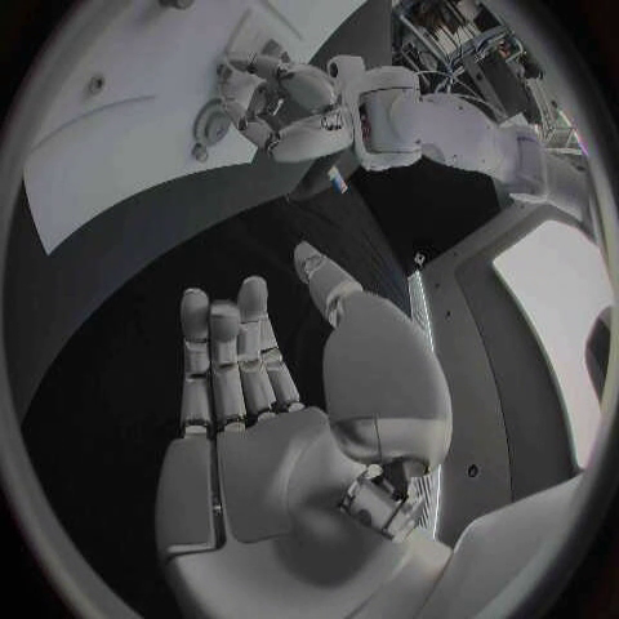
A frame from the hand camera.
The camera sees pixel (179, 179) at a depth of 21 centimeters.
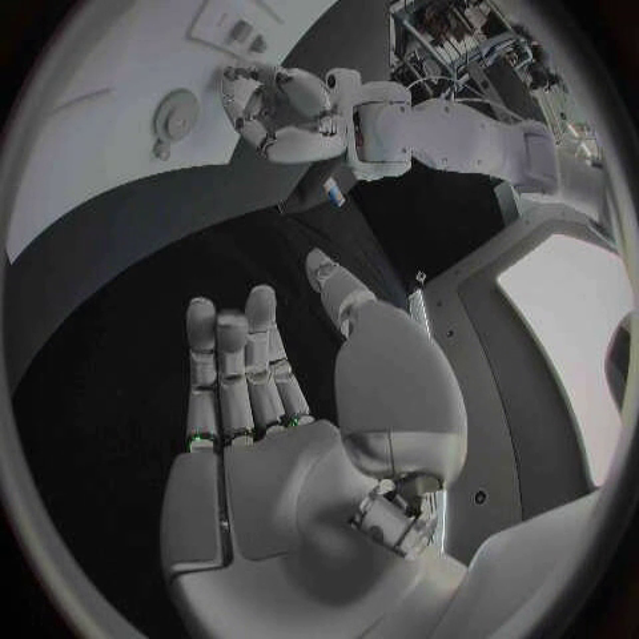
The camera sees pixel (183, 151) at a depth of 16 centimeters.
